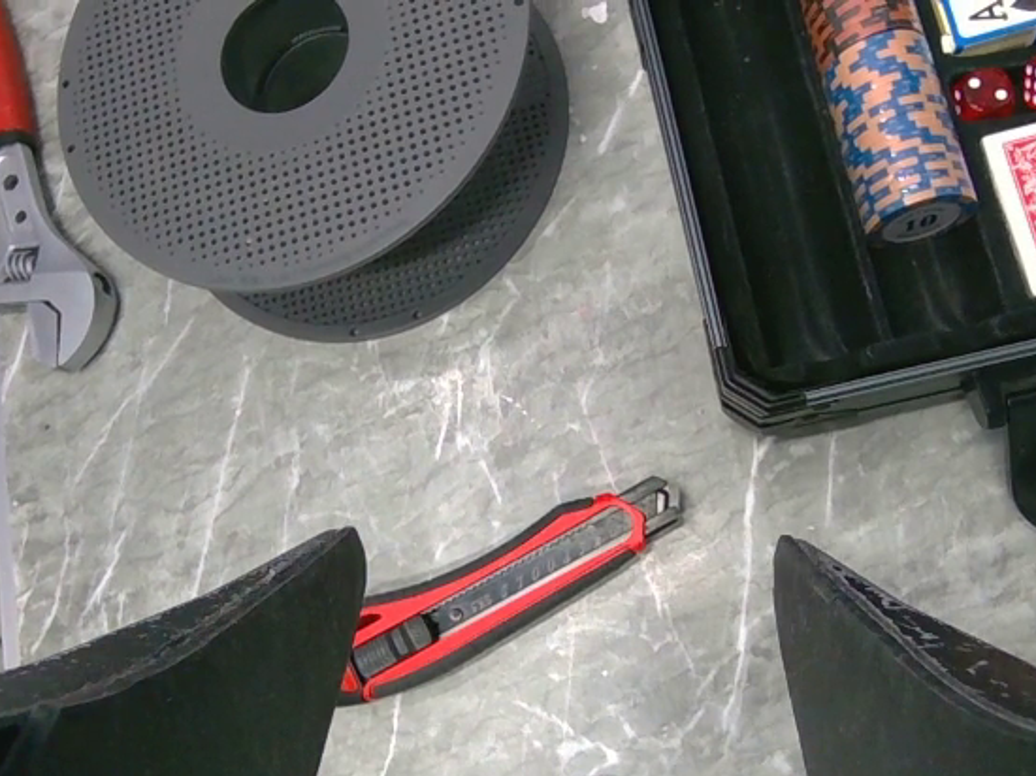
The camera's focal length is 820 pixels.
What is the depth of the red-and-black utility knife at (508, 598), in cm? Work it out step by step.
Physical span ≈ 3.2 cm
Edges: (487, 553), (522, 628)
Span in pixels = √((522 − 487)² + (628 − 553)²) = 83 px
Distance = focal length × physical span ÷ span in pixels = 820 × 3.2 ÷ 83 = 31.6 cm
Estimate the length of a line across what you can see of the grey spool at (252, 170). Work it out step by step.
Physical span ≈ 19.6 cm
Edges: (70, 170), (558, 170)
Span in pixels = 558 − 70 = 488 px
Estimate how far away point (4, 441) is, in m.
0.388
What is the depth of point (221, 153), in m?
0.310
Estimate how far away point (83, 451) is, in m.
0.378
